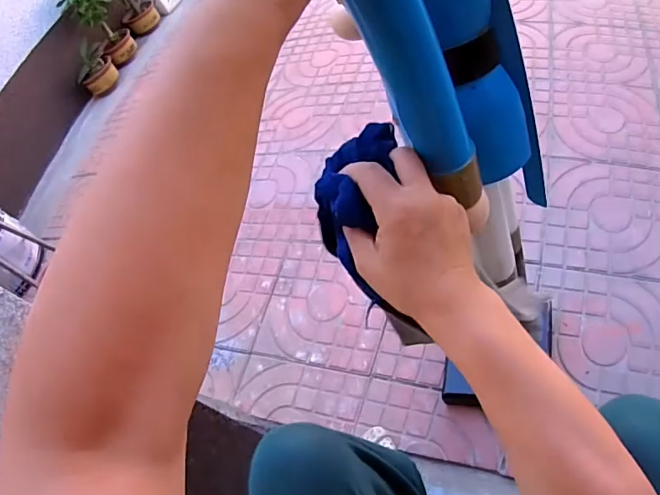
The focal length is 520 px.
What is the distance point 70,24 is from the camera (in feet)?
6.609

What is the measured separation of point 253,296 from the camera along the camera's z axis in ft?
4.008

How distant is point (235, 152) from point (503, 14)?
25.0cm

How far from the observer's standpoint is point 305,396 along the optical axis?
102.0cm

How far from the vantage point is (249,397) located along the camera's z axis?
107.0 cm

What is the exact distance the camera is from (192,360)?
0.207 metres

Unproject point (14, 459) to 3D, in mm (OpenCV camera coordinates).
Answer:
(-126, 80, 165)

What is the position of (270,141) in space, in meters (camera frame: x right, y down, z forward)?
(-0.173, -0.324, 1.533)

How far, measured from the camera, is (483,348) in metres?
0.320

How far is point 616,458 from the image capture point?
28.4 cm

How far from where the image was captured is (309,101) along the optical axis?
1556 millimetres

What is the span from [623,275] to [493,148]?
67.4 centimetres

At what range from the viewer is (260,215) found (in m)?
1.383

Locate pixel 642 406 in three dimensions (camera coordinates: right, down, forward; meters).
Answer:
(0.287, 0.128, 0.390)

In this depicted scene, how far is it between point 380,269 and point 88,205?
218mm
